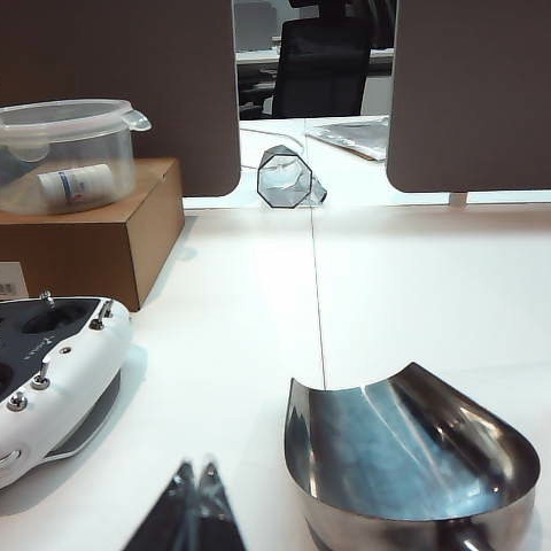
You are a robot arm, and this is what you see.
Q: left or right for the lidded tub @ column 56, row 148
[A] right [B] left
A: B
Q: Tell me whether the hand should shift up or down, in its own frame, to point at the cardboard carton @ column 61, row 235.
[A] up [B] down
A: B
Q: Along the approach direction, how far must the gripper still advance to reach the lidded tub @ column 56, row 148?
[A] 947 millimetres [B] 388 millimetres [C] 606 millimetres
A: B
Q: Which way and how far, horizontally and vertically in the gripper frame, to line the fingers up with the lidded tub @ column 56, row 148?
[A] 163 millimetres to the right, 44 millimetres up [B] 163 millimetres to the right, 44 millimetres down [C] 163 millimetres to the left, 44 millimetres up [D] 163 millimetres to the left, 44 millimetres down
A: D
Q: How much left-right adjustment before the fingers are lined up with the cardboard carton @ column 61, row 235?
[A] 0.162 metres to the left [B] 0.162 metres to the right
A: A
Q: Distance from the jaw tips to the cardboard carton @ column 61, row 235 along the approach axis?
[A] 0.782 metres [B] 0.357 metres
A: B
